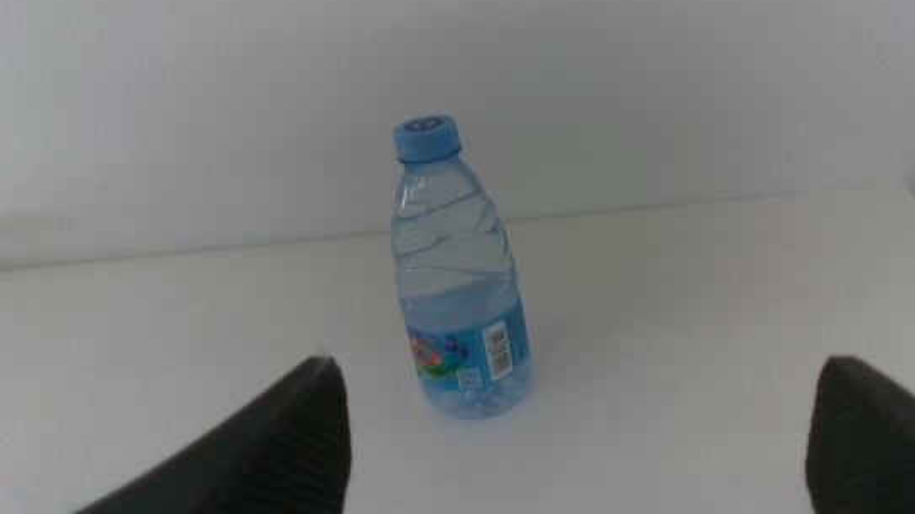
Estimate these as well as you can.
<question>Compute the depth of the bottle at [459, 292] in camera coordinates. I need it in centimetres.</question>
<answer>39 cm</answer>
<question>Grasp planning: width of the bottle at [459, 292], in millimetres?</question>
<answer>60 mm</answer>
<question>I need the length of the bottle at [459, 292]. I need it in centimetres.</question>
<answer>17 cm</answer>
